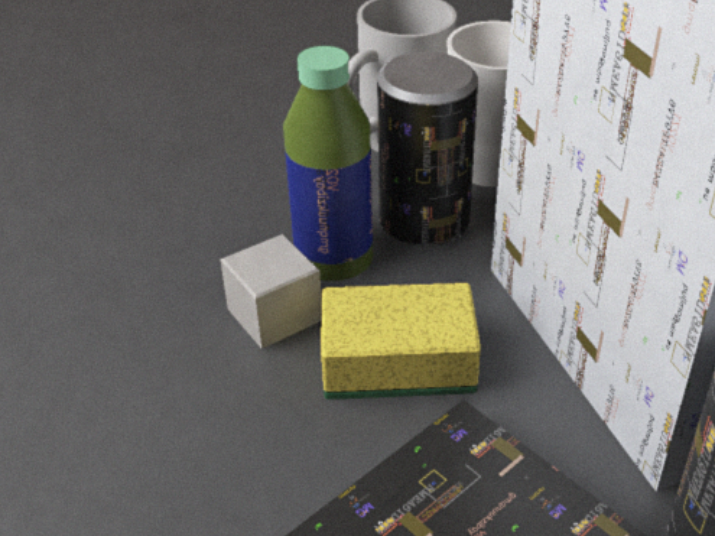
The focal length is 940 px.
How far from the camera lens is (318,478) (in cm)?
51.6

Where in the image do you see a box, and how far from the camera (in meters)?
[682,133], 0.398 meters

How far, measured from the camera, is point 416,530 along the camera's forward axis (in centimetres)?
46.2

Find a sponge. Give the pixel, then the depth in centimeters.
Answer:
(399, 341), 53.9 centimeters

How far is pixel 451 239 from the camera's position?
2.171 ft

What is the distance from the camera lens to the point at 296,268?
1.911 feet

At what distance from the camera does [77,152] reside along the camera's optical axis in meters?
0.767

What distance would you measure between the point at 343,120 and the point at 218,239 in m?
0.156

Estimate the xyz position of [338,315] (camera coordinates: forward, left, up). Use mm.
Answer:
(557, 11, -28)

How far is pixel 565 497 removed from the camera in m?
0.473

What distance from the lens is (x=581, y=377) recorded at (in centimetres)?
55.1

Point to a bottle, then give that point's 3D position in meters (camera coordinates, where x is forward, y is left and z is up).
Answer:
(330, 168), at (0.581, 0.017, 0.061)

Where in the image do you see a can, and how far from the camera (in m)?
[426, 146], 0.606 m

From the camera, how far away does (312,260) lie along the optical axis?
0.632 m

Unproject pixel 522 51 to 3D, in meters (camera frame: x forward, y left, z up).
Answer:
(0.521, -0.092, 0.121)
